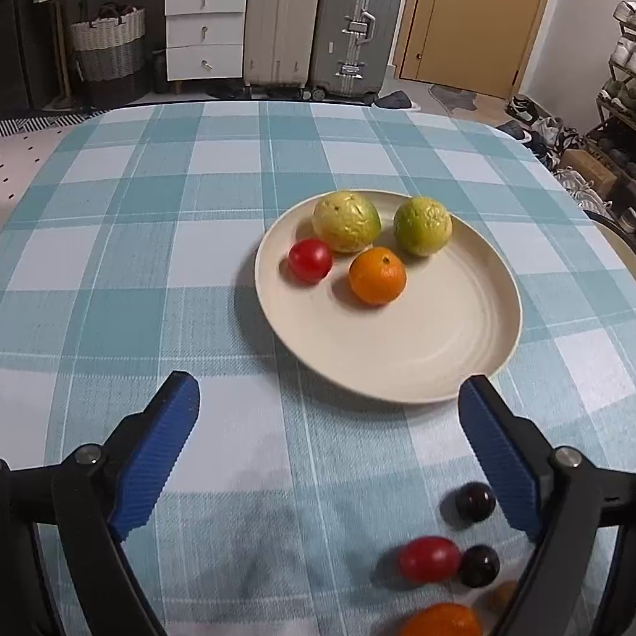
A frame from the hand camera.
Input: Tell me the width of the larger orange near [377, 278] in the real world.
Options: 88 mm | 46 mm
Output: 46 mm
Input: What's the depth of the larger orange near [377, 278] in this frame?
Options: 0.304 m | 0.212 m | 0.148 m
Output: 0.304 m
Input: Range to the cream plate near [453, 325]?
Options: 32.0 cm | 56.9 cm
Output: 32.0 cm
